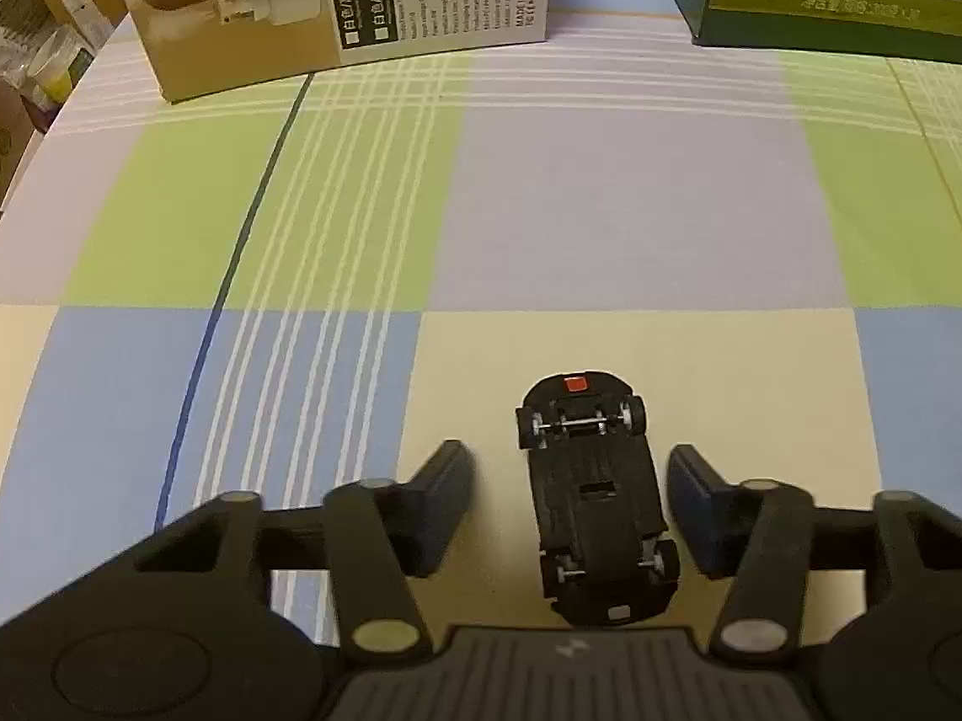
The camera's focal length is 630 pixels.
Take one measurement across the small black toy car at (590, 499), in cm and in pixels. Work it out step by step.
Physical size ≈ 3.0 cm
Opposite edges: (535, 508), (658, 488)
Size in the image = √((658 − 535)² + (508 − 488)²) = 125 px
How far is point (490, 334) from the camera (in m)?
0.189
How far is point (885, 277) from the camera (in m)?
0.213
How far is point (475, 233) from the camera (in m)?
0.208
